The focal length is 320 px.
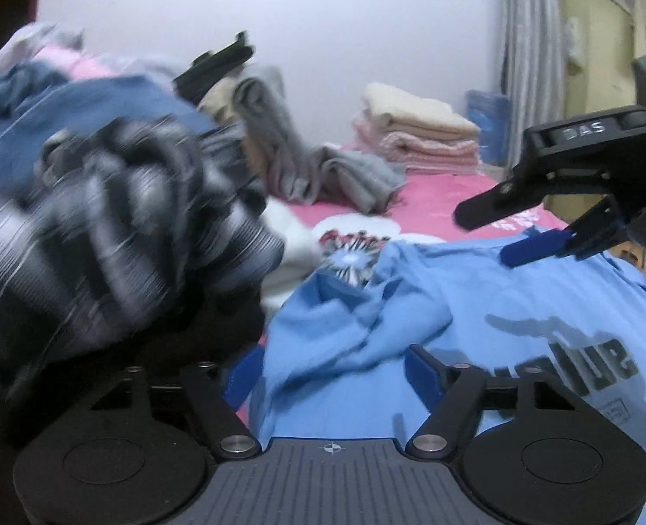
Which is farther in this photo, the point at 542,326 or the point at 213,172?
the point at 542,326

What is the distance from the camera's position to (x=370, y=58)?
1.25m

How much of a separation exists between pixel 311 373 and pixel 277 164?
307 mm

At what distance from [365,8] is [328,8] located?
17.0 cm

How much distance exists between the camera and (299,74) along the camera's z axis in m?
1.25

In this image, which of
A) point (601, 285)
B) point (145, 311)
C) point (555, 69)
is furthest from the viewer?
point (555, 69)

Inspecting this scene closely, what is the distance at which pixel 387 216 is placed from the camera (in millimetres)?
425

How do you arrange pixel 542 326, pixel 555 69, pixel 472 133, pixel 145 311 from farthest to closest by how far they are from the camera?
pixel 555 69, pixel 472 133, pixel 542 326, pixel 145 311

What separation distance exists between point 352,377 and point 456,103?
163.9cm

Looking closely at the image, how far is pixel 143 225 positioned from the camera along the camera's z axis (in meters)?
0.13

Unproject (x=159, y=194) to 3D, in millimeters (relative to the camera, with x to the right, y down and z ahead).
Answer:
(-74, -31, 130)

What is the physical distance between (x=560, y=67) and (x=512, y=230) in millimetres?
1349

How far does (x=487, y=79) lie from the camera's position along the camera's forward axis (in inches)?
53.15

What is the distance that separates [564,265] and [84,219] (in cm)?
42.8

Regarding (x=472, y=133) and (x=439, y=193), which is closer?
(x=439, y=193)

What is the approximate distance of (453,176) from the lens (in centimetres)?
60.5

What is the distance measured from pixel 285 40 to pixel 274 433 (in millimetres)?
1450

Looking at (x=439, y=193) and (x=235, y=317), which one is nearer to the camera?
(x=235, y=317)

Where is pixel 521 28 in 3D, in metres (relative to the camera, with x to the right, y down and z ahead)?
(0.954, -1.171, 1.050)

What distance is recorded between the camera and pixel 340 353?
0.20 meters

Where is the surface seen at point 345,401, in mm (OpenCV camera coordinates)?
(13, 82, 178)

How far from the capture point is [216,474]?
49 mm

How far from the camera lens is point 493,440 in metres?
0.05
